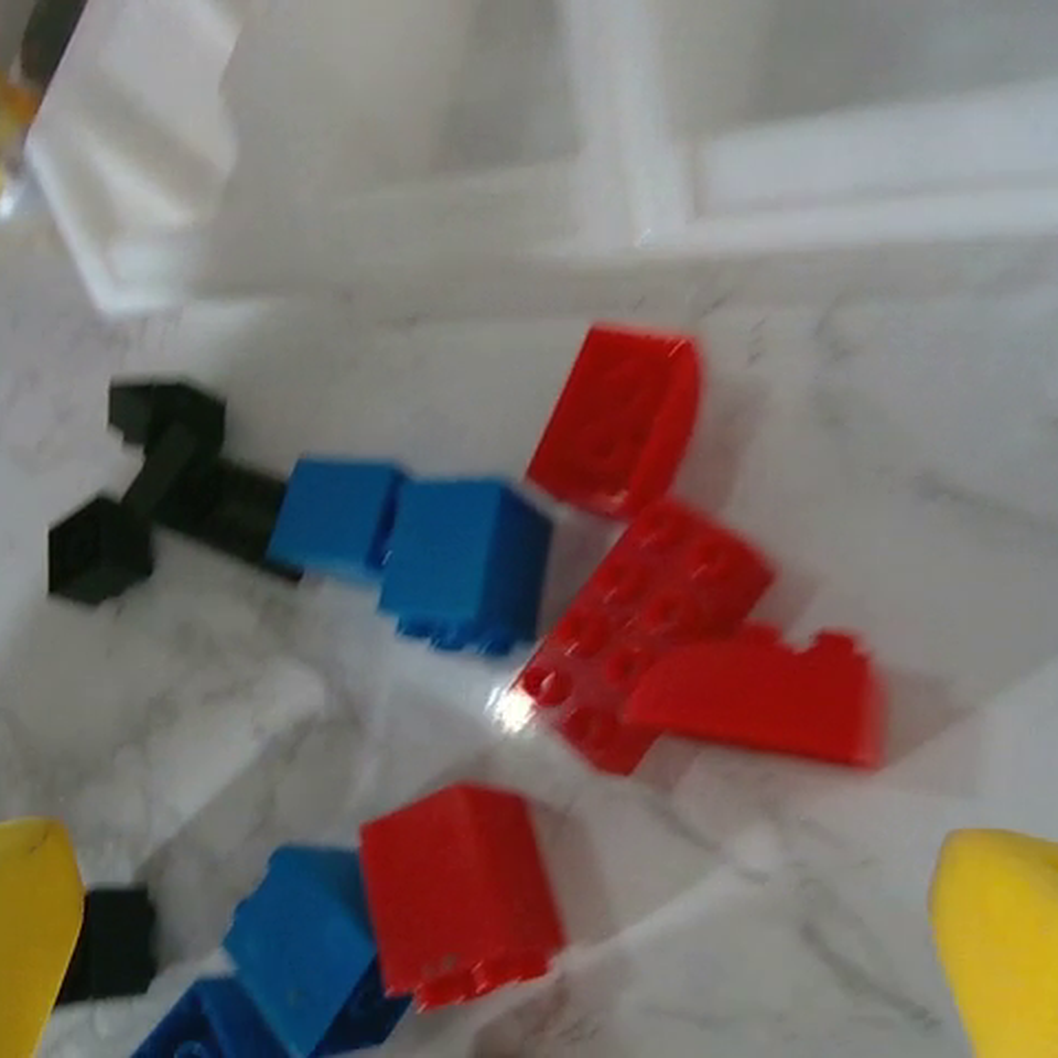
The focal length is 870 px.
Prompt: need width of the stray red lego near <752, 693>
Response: Around 25 millimeters

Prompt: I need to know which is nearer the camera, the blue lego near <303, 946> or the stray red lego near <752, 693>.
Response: The stray red lego

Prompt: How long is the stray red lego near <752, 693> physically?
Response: Around 46 millimeters

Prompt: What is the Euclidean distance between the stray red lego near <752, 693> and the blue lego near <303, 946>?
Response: Around 122 millimeters

